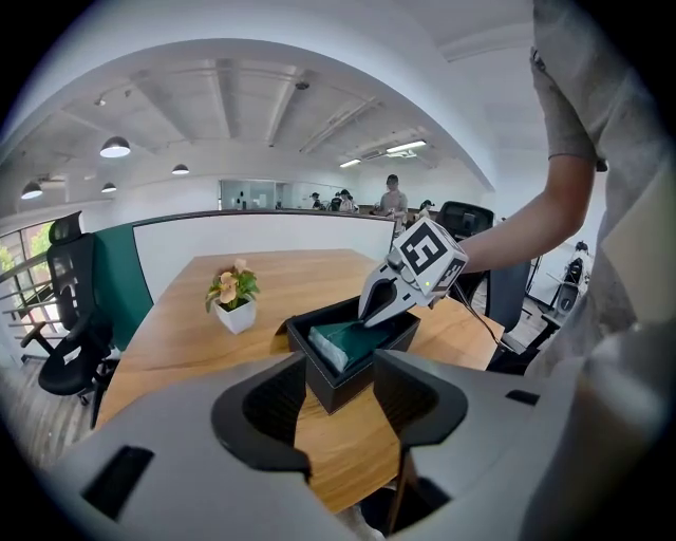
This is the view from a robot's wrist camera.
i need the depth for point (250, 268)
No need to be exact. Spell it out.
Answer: Sixty-five centimetres.
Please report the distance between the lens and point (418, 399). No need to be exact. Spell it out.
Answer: Six centimetres.
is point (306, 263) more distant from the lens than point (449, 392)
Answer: Yes.
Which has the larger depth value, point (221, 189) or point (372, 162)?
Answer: Point (372, 162).
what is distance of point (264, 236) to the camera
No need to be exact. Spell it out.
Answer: Eighty-seven centimetres.
